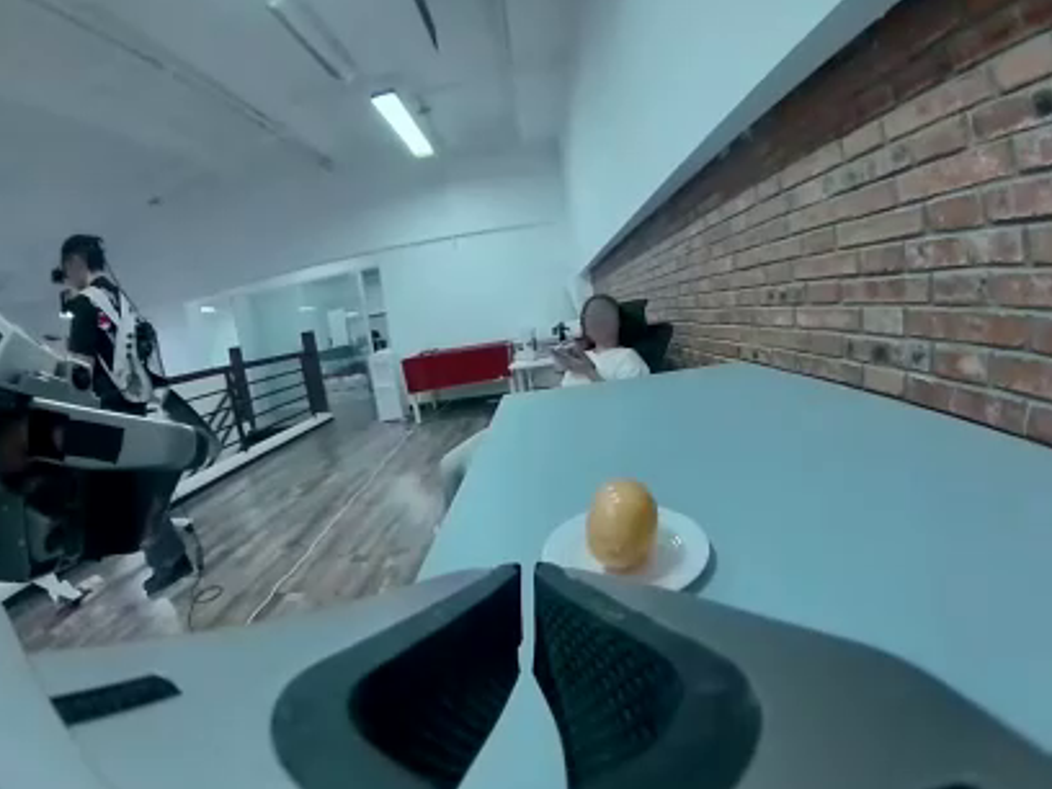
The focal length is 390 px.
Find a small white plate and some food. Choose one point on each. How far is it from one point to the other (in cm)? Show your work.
Small white plate: at (679, 558), depth ≈ 31.9 cm
Food: at (622, 522), depth ≈ 30.4 cm
Offset in the image plane ≈ 7.3 cm
Depth offset = 31.9 - 30.4 = 1.5 cm
Distance = √(offset in the image plane² + depth offset²) = √(7.3² + 1.5²) = 7.5 cm
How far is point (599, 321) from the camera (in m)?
1.553
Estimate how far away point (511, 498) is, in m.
0.520
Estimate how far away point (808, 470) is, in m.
0.434
